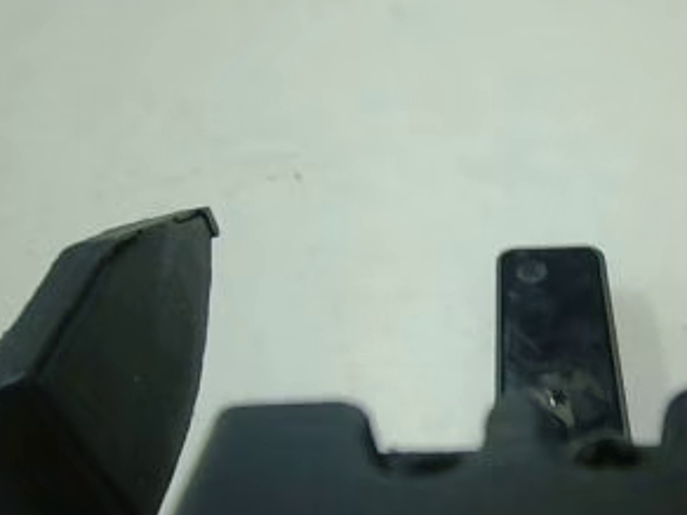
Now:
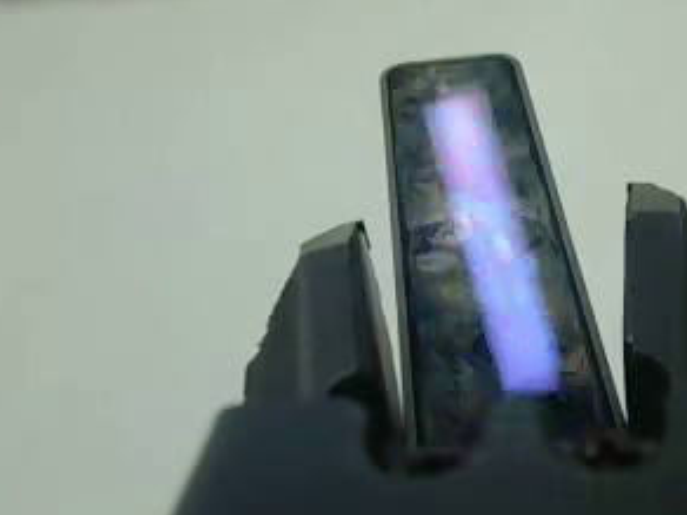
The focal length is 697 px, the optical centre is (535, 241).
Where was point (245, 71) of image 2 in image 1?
out of view
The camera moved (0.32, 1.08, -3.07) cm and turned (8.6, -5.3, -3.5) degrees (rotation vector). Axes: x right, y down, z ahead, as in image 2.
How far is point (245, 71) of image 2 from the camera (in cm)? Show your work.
In image 1: out of view, so can't triangulate
Depth by eye ≈ 40.1 cm
